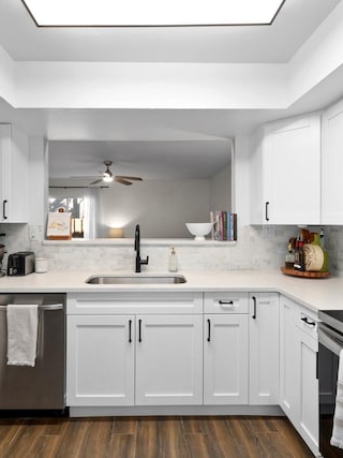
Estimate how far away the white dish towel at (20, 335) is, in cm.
215.0
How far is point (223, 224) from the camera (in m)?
2.90
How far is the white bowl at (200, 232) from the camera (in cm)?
296.1
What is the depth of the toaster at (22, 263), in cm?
263.3
